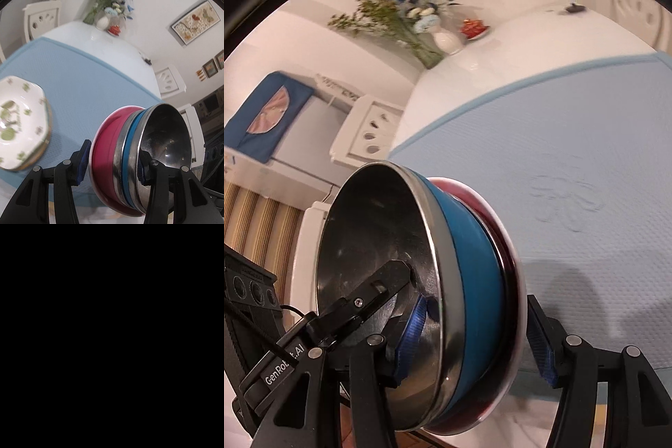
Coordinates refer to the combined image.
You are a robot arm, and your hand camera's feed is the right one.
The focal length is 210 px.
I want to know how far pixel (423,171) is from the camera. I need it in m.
0.386 metres
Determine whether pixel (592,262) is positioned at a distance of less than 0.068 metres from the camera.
no
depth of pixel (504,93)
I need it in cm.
30.8 centimetres
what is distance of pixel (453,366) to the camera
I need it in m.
0.065 metres
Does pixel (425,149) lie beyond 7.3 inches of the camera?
yes
